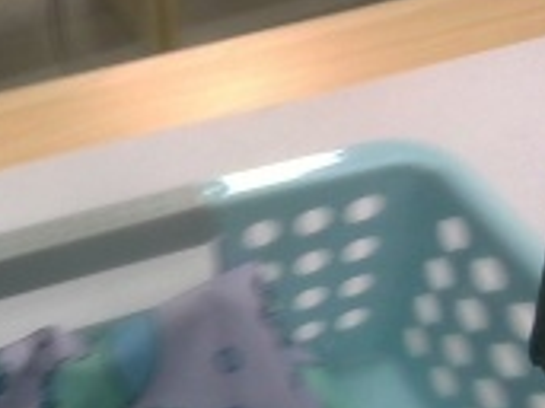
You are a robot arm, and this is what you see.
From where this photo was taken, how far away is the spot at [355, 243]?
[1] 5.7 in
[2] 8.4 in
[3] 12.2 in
[2] 8.4 in
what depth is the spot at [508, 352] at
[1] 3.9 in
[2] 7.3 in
[2] 7.3 in
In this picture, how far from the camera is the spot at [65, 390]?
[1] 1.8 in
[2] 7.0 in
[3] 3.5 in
[2] 7.0 in
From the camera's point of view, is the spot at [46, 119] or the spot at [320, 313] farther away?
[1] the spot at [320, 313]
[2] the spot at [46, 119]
[2] the spot at [46, 119]
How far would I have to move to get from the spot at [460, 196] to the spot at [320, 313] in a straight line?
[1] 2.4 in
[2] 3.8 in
[1] 2.4 in
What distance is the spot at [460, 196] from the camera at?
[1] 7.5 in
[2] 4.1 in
[1] 7.5 in
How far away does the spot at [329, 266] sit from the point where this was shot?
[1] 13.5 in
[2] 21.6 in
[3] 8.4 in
[3] 8.4 in
